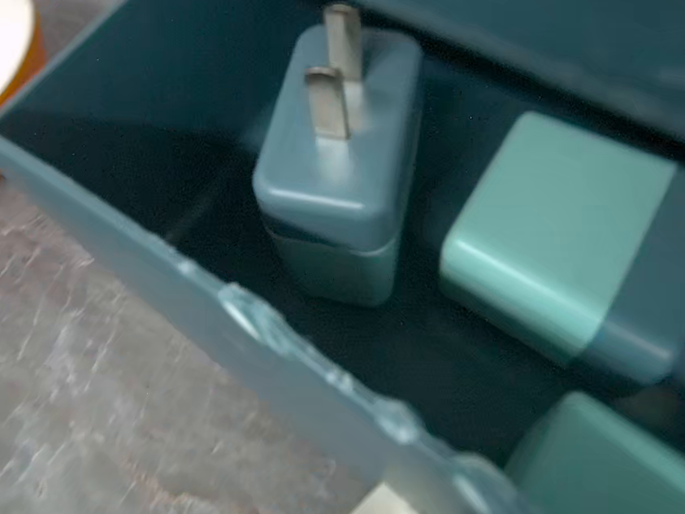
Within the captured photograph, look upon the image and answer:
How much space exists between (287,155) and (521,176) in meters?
0.05

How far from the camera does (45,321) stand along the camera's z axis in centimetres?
22.8

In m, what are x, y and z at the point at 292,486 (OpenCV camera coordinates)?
(-0.019, 0.076, 0.195)

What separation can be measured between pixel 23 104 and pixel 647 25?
0.332 ft

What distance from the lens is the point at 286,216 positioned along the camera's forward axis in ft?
0.39

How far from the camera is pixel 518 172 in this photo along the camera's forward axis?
4.89 inches

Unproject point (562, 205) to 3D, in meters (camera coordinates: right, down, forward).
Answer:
(0.046, -0.010, 0.120)

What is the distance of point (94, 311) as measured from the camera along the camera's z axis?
8.99 inches

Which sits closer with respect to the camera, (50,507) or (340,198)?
(340,198)

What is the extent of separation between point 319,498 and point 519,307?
0.11 meters

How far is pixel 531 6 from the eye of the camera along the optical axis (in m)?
0.06

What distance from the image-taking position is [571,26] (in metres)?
0.06

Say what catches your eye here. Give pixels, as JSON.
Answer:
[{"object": "lowest drawer", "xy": [183, 280]}]

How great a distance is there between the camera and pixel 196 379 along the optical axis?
0.701ft

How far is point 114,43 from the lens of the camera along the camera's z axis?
0.10 metres

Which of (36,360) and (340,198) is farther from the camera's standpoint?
(36,360)

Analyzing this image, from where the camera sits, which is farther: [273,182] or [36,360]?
[36,360]

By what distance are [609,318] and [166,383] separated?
0.540 ft
